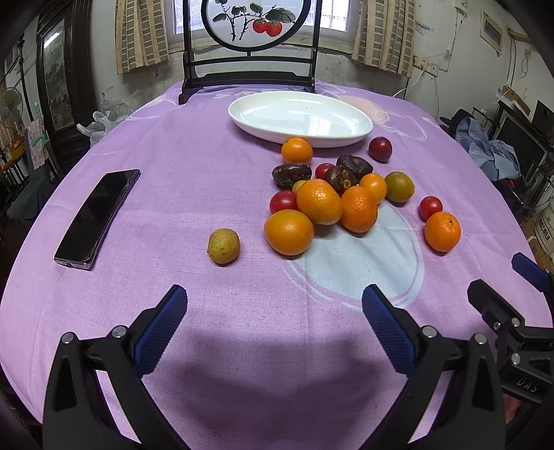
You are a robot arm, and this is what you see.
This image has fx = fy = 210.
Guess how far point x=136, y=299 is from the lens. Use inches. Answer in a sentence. The camera is separated from point x=136, y=299 by 5.7 inches.
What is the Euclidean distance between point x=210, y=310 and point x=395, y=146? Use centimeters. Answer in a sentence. Point x=210, y=310 and point x=395, y=146 are 39.8 centimeters apart.
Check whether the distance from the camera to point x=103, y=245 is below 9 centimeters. Nope
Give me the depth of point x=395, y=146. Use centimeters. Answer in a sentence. Point x=395, y=146 has a depth from the camera of 33.5 centimeters.
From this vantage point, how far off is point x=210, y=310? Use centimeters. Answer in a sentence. The distance between the lens and point x=210, y=310 is 14.7 centimeters.
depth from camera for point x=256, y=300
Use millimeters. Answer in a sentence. Point x=256, y=300 is at a depth of 154 millimeters.
